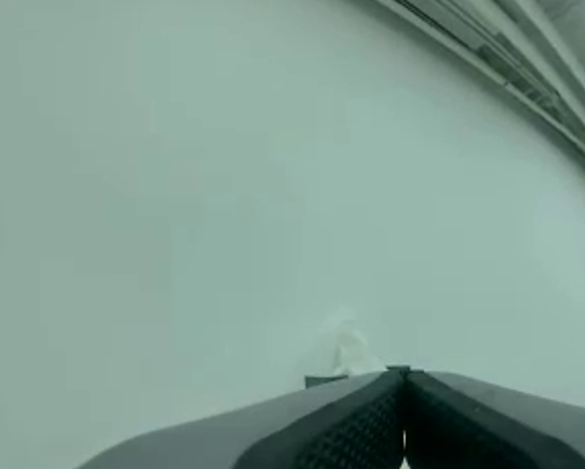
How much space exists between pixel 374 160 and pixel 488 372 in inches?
28.67

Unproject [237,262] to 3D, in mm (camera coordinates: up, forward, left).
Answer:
(-53, 618, 106)

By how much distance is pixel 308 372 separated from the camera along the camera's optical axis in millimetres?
586

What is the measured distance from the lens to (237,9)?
884 millimetres

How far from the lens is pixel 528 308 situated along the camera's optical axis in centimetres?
91.8

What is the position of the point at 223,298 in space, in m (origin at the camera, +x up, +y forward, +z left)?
(-0.117, 0.586, 0.129)

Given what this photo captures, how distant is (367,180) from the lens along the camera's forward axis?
828 millimetres

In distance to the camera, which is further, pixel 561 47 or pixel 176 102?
pixel 561 47

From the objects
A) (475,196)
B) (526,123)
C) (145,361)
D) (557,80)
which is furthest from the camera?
(526,123)

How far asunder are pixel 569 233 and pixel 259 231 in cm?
182.5

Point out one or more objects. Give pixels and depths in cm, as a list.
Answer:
- holder [341,357]: 61.3 cm

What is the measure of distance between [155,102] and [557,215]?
76.74 inches

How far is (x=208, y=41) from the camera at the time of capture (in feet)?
2.604

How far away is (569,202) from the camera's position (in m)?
1.517

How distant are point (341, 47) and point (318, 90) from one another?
296 millimetres

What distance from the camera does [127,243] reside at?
0.565 m

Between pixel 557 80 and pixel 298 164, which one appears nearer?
pixel 298 164

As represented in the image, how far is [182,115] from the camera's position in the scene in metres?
0.690
